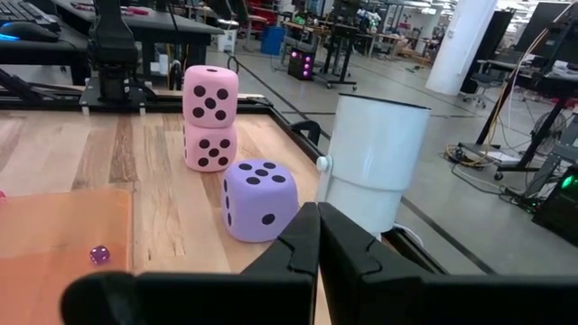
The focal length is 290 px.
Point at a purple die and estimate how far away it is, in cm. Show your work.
Location: (259, 202)
Opposite edges: (256, 160), (263, 241)
Apparent span = sqrt((263 - 256)**2 + (241 - 160)**2) = 81 px
Actual span ~ 10.4 cm
Depth = focal length * actual span / apparent span = 290 * 10.4 / 81 = 37.2 cm
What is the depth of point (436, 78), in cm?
496.5
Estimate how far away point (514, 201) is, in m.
2.412
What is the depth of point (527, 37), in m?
2.712
